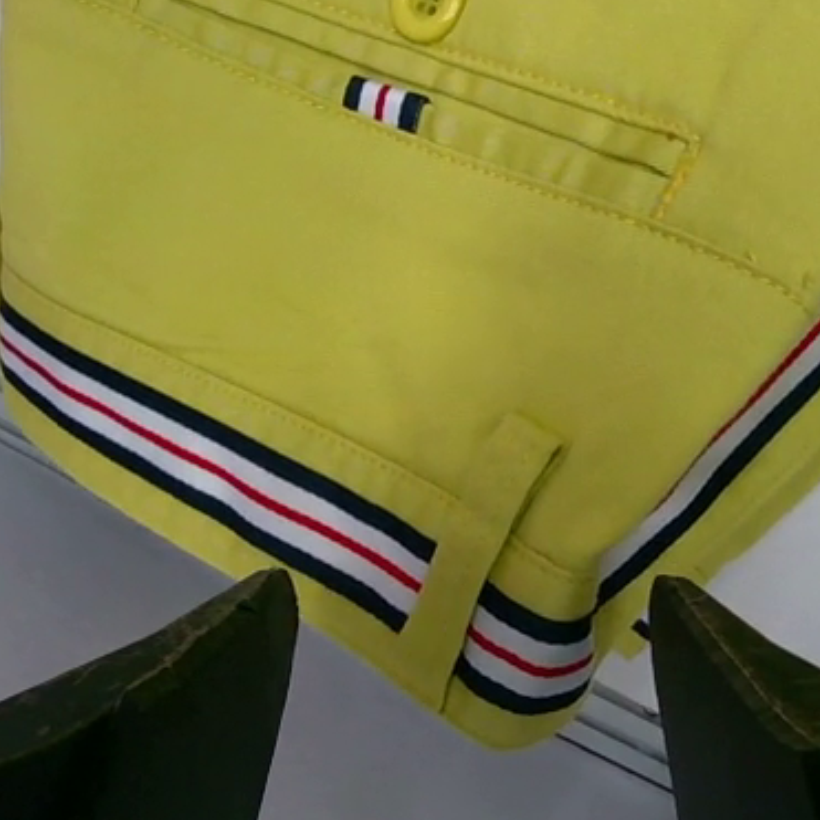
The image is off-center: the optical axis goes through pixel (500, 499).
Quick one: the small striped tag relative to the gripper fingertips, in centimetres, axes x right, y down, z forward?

[-1.7, -9.2, 1.5]

